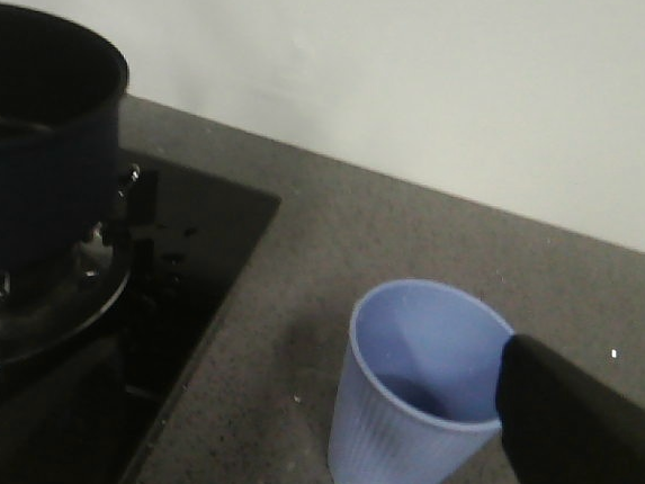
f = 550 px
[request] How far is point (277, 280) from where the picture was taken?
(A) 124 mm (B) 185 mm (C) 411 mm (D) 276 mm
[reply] C
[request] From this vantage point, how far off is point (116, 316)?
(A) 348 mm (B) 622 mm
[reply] A
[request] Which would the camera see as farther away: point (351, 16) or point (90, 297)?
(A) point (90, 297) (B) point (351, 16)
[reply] B
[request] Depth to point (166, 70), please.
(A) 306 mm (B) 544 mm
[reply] B
